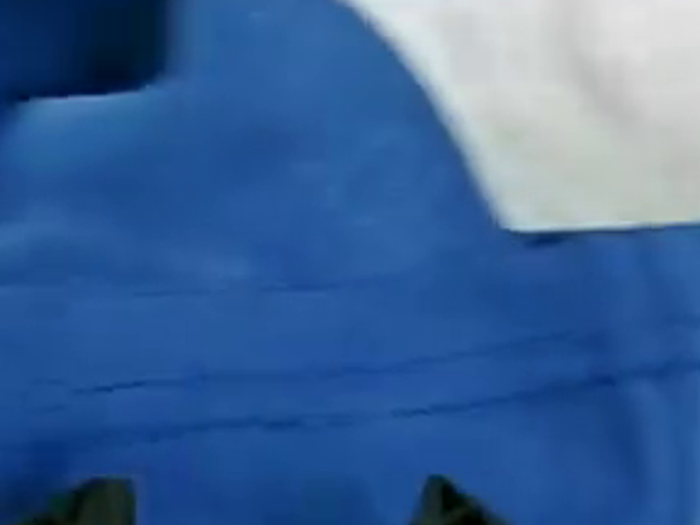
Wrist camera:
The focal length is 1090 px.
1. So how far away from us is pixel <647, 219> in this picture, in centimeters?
Pixel <647, 219> sits about 19.1 centimeters away.
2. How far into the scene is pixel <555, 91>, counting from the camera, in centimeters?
19.5 centimeters or so.
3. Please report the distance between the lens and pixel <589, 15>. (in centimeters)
The depth is 19.6 centimeters.
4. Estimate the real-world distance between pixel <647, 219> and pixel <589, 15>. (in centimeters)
Just about 3.6 centimeters.
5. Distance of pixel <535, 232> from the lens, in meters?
Pixel <535, 232> sits about 0.187 meters away.
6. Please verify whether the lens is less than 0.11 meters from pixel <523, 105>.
No.
